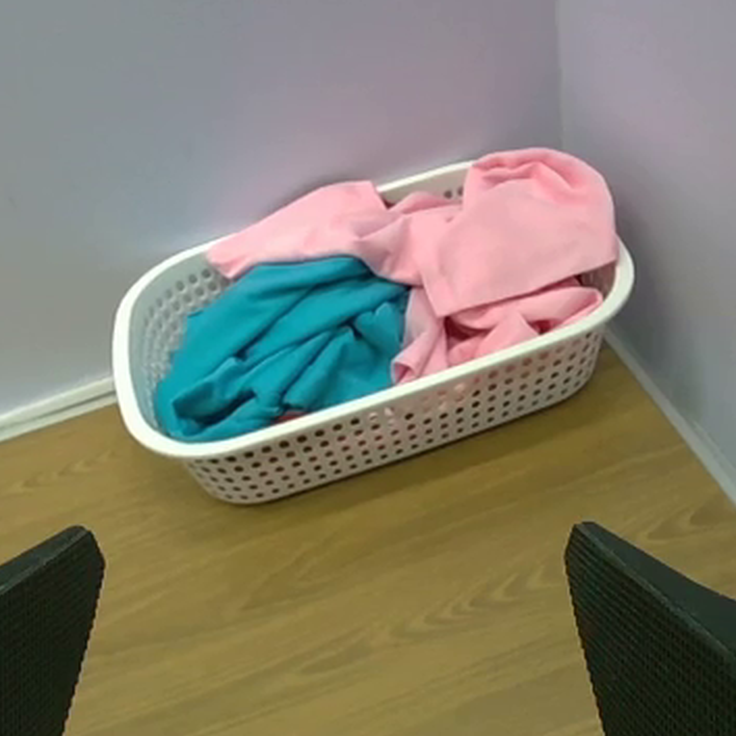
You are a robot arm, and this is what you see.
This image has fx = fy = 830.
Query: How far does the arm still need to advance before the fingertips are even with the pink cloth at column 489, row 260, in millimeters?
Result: 357 mm
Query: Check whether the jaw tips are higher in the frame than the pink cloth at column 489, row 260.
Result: no
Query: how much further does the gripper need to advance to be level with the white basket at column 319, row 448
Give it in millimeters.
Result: 254 mm
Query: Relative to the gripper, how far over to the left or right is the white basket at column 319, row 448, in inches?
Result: left 0.7 in
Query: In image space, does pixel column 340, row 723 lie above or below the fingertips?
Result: below
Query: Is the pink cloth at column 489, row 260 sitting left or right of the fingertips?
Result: right
